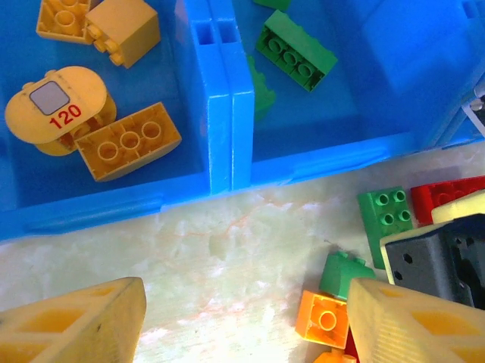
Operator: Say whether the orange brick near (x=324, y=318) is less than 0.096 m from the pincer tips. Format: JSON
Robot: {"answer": false}
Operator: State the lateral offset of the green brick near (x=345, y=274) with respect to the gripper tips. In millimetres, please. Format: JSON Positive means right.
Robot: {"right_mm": 72}
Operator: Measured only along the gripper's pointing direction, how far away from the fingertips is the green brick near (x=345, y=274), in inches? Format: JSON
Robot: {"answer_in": 3.5}
